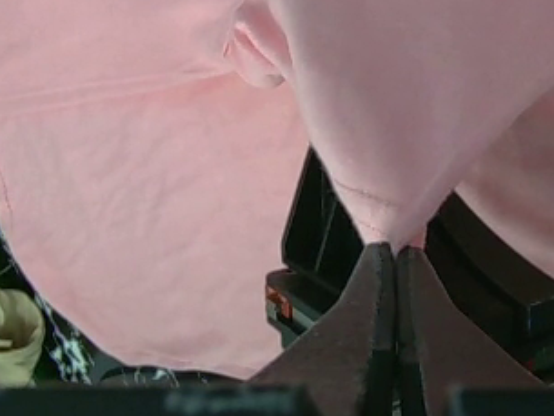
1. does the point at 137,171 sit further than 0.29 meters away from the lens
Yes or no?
yes
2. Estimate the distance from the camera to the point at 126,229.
Depth: 0.528 meters.
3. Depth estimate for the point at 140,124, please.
0.465 meters from the camera.
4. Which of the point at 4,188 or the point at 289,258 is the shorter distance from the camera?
The point at 289,258 is nearer.
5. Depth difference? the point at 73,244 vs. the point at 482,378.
By about 0.506 meters.
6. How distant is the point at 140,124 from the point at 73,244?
Roughly 0.159 meters.
